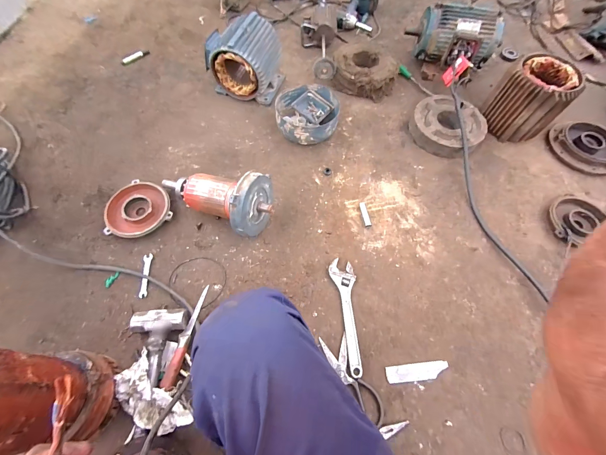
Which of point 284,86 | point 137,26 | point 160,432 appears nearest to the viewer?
point 160,432

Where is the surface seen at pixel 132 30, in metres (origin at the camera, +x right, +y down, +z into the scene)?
(-0.753, -0.870, 1.214)

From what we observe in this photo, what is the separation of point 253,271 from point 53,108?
0.941 meters

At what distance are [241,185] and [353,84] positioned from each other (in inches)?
26.25

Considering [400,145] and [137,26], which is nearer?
[400,145]

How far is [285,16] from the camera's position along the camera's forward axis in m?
1.280

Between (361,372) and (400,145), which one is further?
(400,145)

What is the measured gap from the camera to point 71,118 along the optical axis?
977 mm

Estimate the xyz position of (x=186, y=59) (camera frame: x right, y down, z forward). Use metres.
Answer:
(-0.487, -0.702, 1.157)

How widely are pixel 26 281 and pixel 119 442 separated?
49.7 cm

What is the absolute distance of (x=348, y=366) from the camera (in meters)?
0.693

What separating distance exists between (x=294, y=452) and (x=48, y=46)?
5.180ft

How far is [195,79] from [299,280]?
2.977 feet

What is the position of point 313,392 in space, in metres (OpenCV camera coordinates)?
(0.011, 0.168, 0.293)

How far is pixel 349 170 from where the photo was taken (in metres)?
0.952

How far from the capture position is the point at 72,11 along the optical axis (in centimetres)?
118.6

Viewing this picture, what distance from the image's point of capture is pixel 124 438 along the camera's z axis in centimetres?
60.4

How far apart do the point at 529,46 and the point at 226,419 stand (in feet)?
6.163

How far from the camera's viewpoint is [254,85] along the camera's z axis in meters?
0.973

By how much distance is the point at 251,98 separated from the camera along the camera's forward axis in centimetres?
103.3

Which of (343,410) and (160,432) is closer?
(343,410)

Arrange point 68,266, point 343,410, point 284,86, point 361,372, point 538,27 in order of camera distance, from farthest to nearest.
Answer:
point 538,27
point 284,86
point 68,266
point 361,372
point 343,410

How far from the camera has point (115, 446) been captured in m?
0.584
